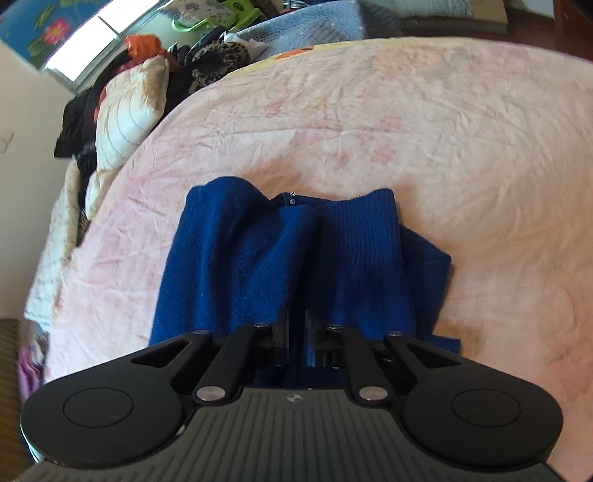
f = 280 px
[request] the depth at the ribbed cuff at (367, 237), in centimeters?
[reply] 19.3 cm.
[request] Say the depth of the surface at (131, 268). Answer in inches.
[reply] Roughly 14.7 in.
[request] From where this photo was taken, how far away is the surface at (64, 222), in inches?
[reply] The camera is 28.4 in from the surface at (64, 222).
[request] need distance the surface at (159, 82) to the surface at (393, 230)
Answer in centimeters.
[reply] They're about 68.8 cm apart.
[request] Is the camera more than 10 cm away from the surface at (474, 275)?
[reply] yes
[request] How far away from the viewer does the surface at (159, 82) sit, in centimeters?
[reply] It's roughly 55.1 cm from the lens.
